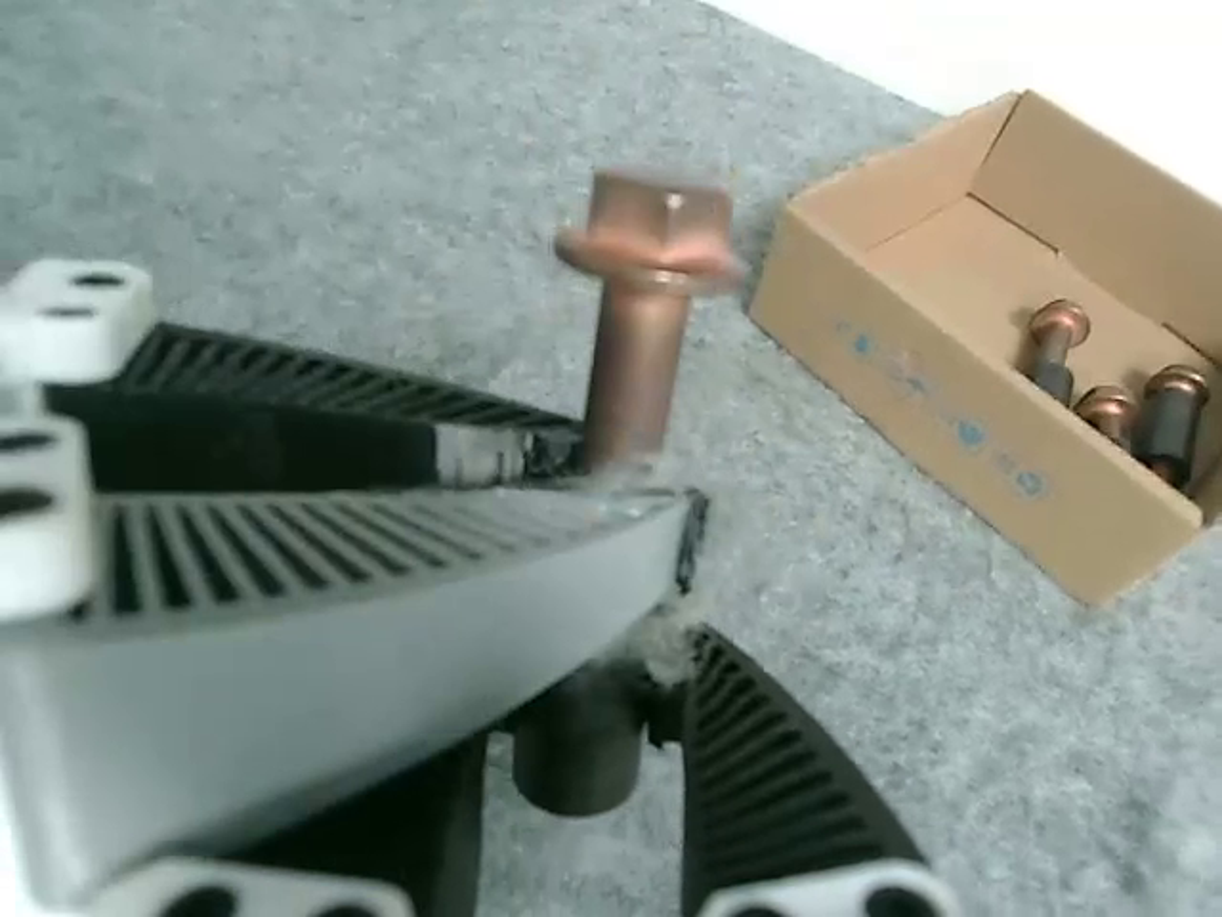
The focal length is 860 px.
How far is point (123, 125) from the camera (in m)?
0.33
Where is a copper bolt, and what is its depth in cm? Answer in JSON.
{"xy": [1110, 409], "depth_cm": 29.6}
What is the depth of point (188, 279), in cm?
28.7
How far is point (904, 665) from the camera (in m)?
0.24
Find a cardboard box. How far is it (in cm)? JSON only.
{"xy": [1127, 243], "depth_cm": 34.7}
